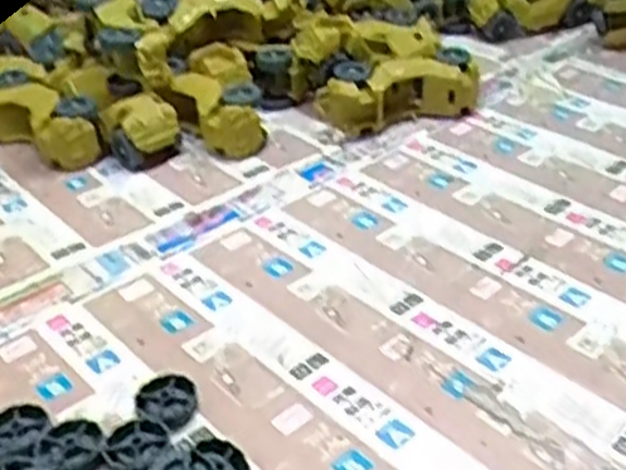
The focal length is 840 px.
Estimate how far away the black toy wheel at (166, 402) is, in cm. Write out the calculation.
Edges: (134, 402), (198, 402)
Real size ≈ 4.0 cm
Apparent size = 198 − 134 = 64 px
Depth = focal length × real size / apparent size = 840 × 4.0 / 64 = 52.5 cm
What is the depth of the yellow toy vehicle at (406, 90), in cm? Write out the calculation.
Edges: (315, 108), (480, 77)
Real size ≈ 16.5 cm
Apparent size = √((480 − 315)² + (108 − 77)²) = 168 px
Depth = focal length × real size / apparent size = 840 × 16.5 / 168 = 82.5 cm
